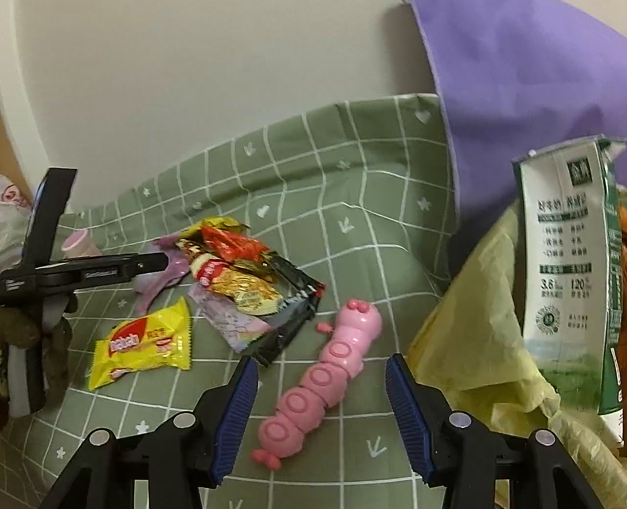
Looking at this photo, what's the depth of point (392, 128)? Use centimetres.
Roughly 27 centimetres

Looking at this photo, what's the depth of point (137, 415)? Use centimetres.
Roughly 21 centimetres

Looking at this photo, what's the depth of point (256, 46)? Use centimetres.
Roughly 28 centimetres

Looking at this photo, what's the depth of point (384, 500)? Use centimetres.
Roughly 14 centimetres

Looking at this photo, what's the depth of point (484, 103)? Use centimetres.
Roughly 21 centimetres

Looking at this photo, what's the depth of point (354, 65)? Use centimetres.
Roughly 29 centimetres

